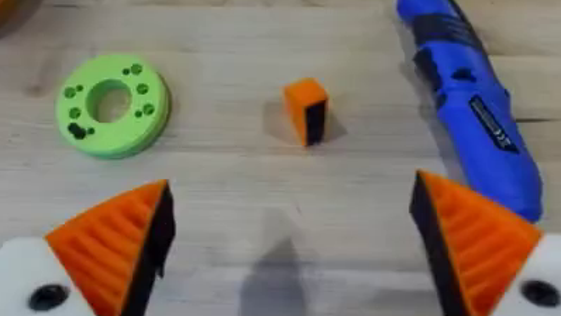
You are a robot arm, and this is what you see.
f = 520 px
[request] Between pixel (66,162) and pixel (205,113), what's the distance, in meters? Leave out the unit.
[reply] 0.121
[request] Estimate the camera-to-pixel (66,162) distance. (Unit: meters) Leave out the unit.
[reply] 0.429
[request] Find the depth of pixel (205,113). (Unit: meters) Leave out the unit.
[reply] 0.433
